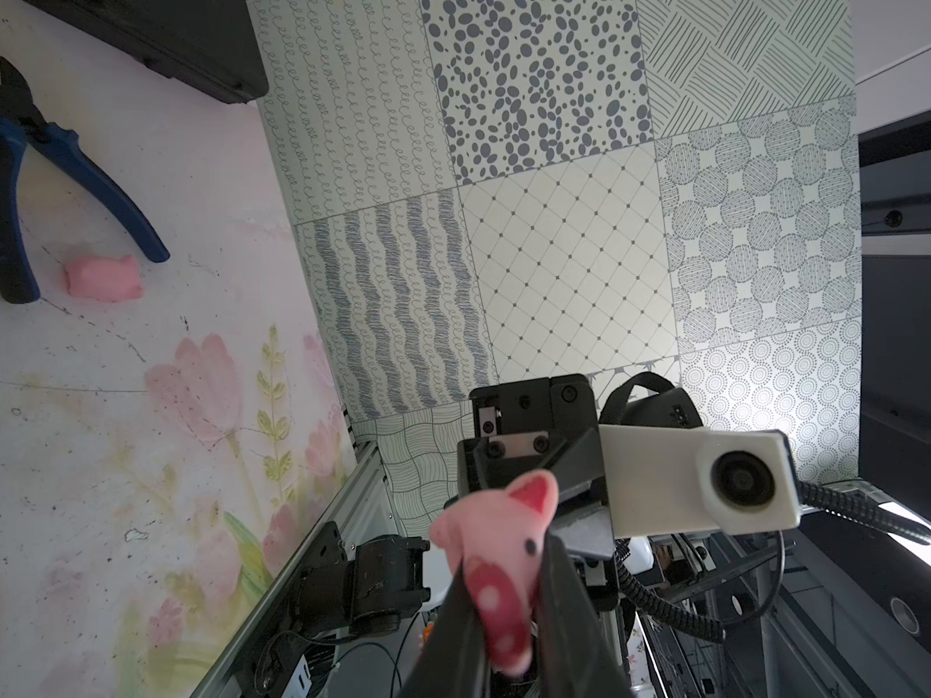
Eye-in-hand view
Centering the tool tip on the pliers at pixel (54,157) calls for a sideways translation of 33.3 cm left.
The approach-axis offset between the TCP and the pliers at pixel (54,157) is 24.6 cm.
In the tool frame, the pliers at pixel (54,157)'s up/down displacement from the approach line is 7.0 cm up.
